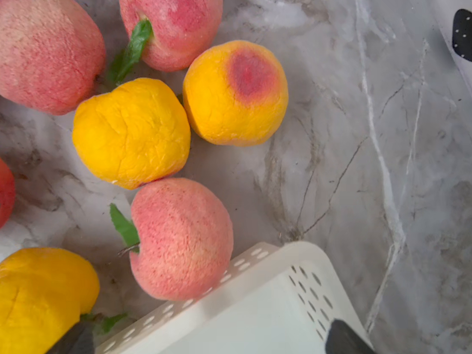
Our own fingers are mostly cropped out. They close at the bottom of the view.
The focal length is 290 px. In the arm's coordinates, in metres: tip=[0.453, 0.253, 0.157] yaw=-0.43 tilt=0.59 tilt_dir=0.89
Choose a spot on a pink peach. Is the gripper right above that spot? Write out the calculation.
Pink peach: at (181, 237)
Where the gripper would land: (191, 281)
Gap right in the image ≈ -0.006 m
Gap up in the image ≈ 0.025 m
Image right, in the arm's axes = (cos(yaw), sin(yaw)) = (cos(-0.43), sin(-0.43)) = (0.909, -0.417)
Image up, in the arm's axes = (-sin(yaw), cos(yaw)) = (0.417, 0.909)
Move = gap right · image right + gap up · image up = -0.006 · (0.909, -0.417) + 0.025 · (0.417, 0.909) = (0.005, 0.025) m
Goal = tip + move = (0.453, 0.253) + (0.005, 0.025) = (0.458, 0.278) m
Distance to move = √(0.005² + 0.025²) = 0.025 m
Lined up (within 0.02 m)? 0.025 ≥ 0.02, so no
